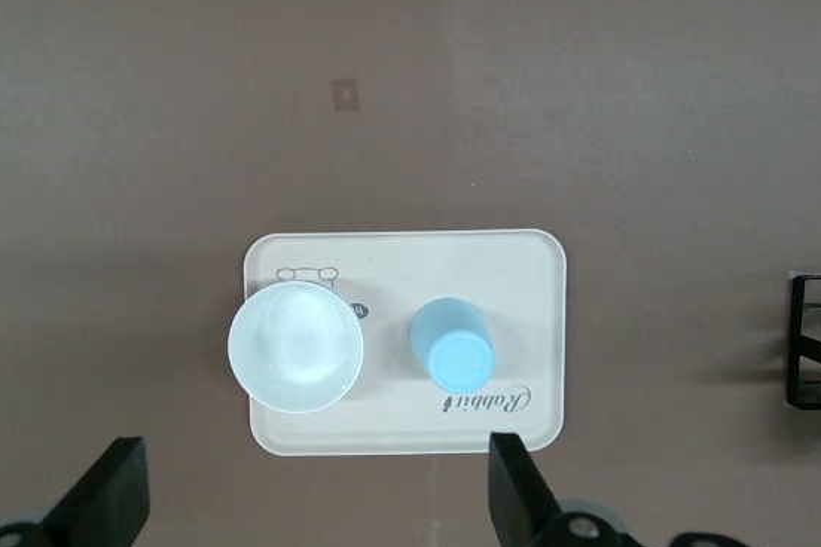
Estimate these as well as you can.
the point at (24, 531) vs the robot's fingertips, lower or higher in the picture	lower
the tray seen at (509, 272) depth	21.8 in
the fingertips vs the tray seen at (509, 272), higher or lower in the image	lower
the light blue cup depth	18.7 in
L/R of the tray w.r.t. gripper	right
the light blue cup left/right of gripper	right
